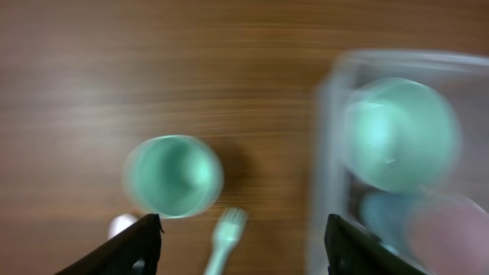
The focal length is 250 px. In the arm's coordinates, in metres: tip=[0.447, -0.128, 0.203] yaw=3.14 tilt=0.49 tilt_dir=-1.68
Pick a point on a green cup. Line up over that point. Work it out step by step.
Green cup: at (173, 168)
Going straight down, the gripper lands at: (233, 170)
Gap right in the picture ≈ -0.065 m
Gap up in the picture ≈ 0.006 m
Picture right, in the arm's axes = (cos(yaw), sin(yaw)) = (cos(3.14), sin(3.14)) = (-1.000, 0.002)
Picture up, in the arm's axes = (-sin(yaw), cos(yaw)) = (-0.002, -1.000)
Move = gap right × picture right + gap up × picture up = -0.065 × (-1.000, 0.002) + 0.006 × (-0.002, -1.000) = (0.065, -0.006) m
Goal = tip + move = (0.447, -0.128) + (0.065, -0.006) = (0.512, -0.134) m
Length of the move = √(0.065² + (-0.006)²) = 0.065 m
Lined up before moving (within 0.02 m)? 0.065 ≥ 0.02, so no
